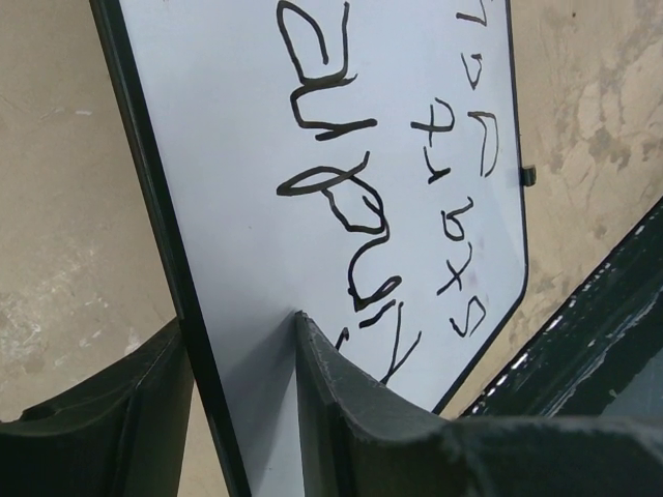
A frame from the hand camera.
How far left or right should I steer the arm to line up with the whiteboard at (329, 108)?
3.0 cm right
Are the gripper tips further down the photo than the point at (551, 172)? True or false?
True
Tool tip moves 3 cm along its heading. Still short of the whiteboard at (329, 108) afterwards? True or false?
True
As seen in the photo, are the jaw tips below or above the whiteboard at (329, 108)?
Below
